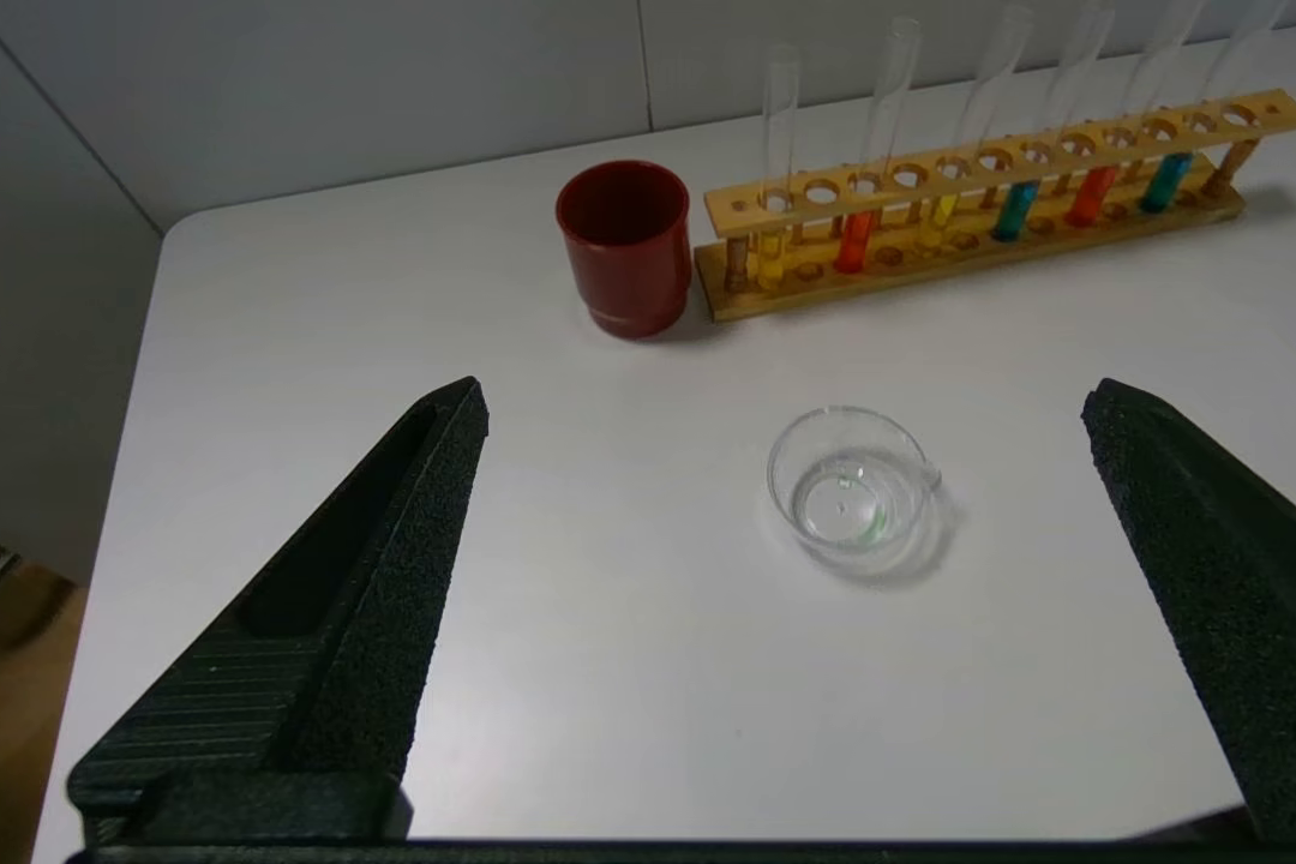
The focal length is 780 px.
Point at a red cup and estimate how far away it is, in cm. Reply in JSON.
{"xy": [621, 205], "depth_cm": 51.0}
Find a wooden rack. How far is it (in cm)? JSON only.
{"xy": [1128, 142], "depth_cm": 49.9}
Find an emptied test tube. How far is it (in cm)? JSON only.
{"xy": [904, 40], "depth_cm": 62.0}
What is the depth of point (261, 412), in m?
0.49
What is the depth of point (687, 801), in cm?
36.7
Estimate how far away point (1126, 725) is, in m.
0.38
